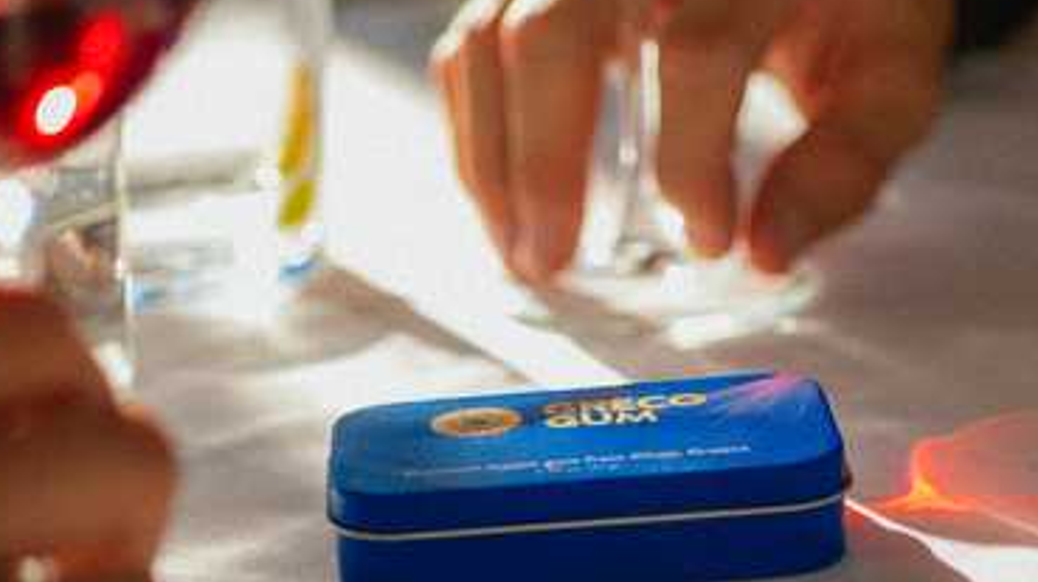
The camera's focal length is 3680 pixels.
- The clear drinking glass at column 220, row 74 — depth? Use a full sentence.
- In camera coordinates, the clear drinking glass at column 220, row 74 has a depth of 0.785 m.
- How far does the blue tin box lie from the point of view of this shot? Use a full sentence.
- The photo places the blue tin box at a depth of 0.615 m.
